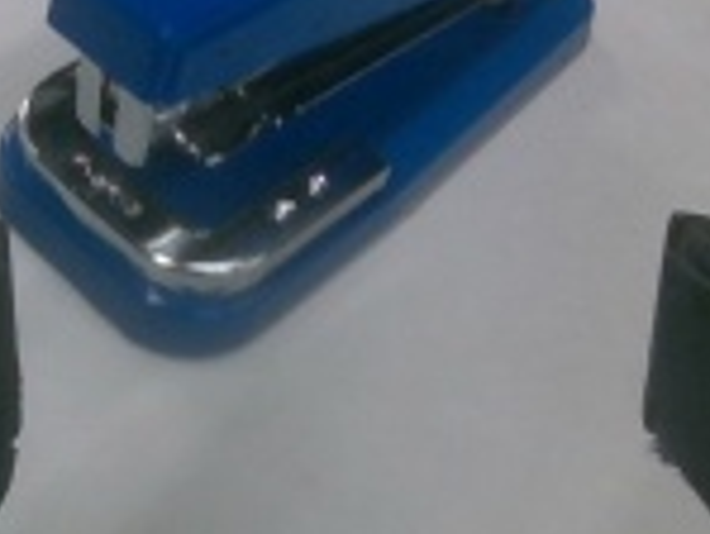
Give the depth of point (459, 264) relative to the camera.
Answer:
7.6 in
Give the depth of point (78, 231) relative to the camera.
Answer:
6.5 in
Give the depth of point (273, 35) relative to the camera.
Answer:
5.9 in
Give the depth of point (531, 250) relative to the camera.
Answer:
7.9 in
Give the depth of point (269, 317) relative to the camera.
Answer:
6.8 in
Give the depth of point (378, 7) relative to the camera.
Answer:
6.8 in
